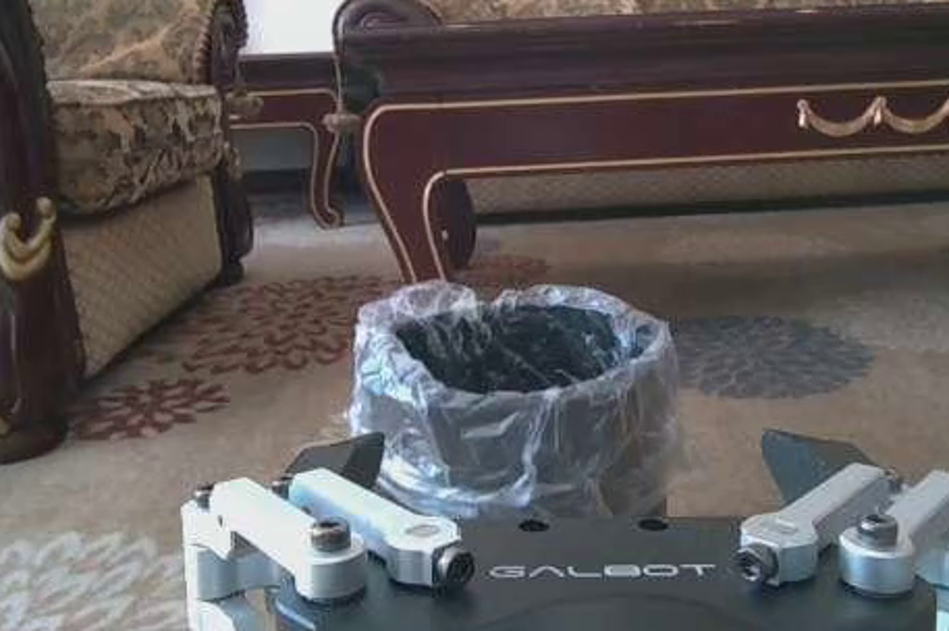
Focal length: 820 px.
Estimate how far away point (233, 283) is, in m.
1.841
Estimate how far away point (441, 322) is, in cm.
66.6
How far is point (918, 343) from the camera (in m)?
1.290
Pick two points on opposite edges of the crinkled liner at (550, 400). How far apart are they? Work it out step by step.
Physical size ~ 21.4 cm
Edge pixels: (354, 400), (675, 400)
Size in the image = 675 - 354 = 321 px
